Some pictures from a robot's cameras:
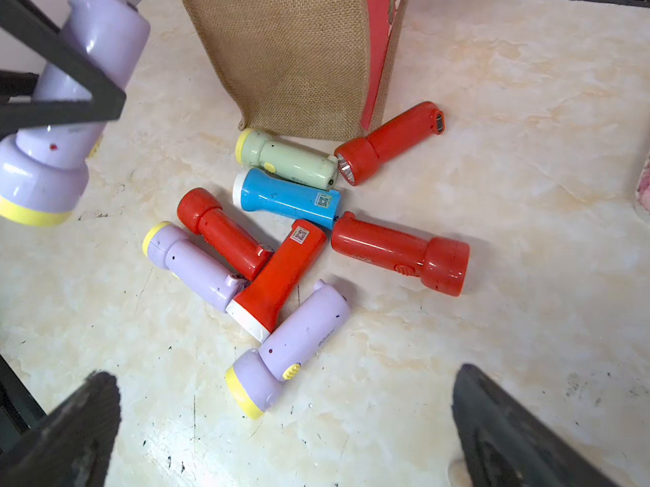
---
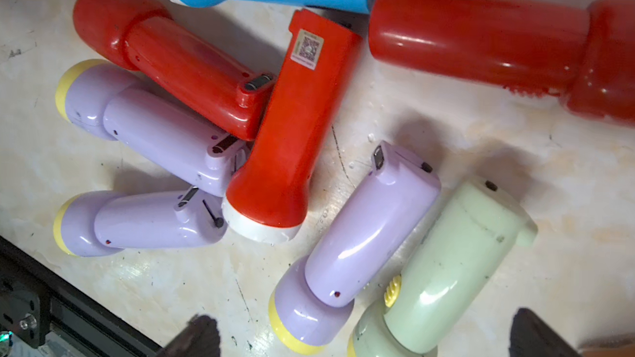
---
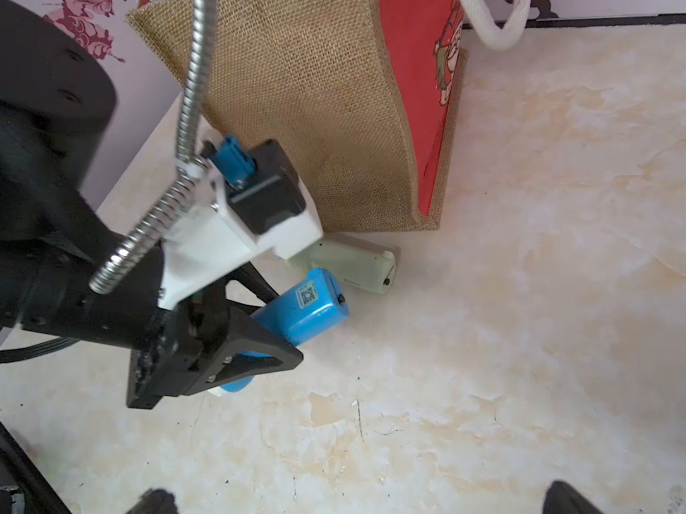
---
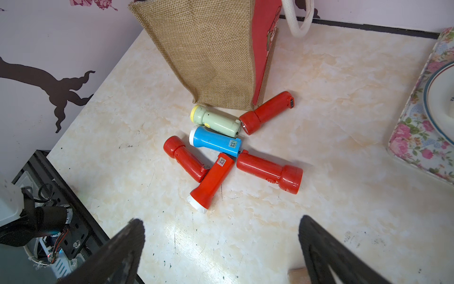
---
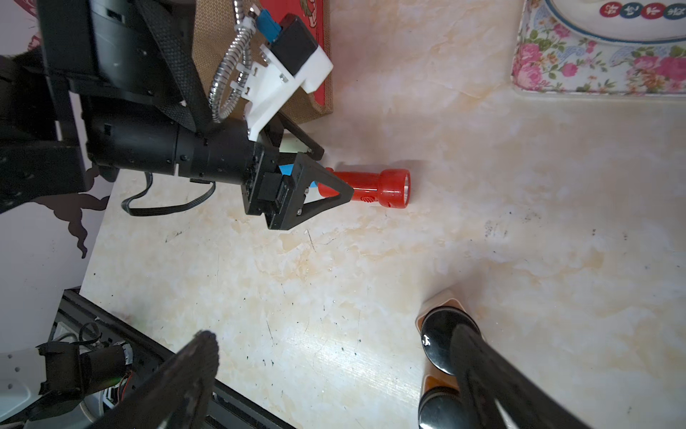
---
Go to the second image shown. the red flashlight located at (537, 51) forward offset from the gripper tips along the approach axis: 6.9 cm
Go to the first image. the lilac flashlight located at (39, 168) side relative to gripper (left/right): left
